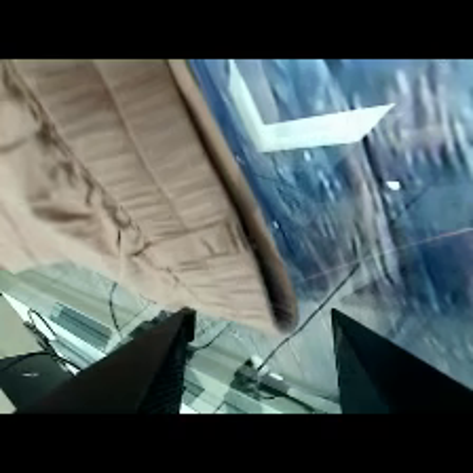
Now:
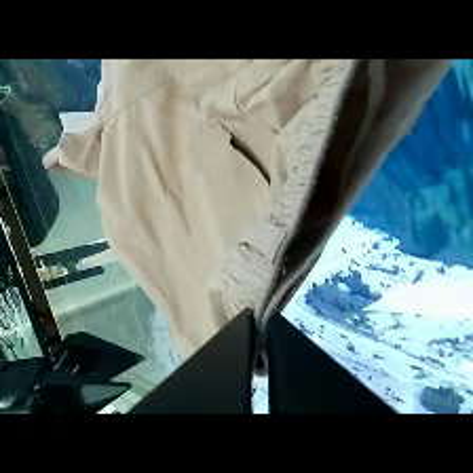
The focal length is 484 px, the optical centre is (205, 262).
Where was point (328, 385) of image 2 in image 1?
on the gripper
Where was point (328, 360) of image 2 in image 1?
on the gripper
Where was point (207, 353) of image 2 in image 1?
on the gripper
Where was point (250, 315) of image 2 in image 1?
on the gripper
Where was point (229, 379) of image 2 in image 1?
on the gripper
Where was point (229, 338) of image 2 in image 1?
on the gripper
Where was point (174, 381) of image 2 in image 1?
on the gripper
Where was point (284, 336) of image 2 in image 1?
on the gripper
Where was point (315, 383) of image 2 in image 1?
on the gripper
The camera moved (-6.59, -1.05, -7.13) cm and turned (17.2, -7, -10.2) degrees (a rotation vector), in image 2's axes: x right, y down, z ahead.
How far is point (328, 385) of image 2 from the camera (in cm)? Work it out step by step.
Same point in image 1: it moves with the camera, so can't triangulate
Depth by eye ≈ 10.8 cm
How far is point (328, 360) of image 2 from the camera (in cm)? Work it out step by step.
Same point in image 1: it moves with the camera, so can't triangulate
Depth by eye ≈ 12.3 cm
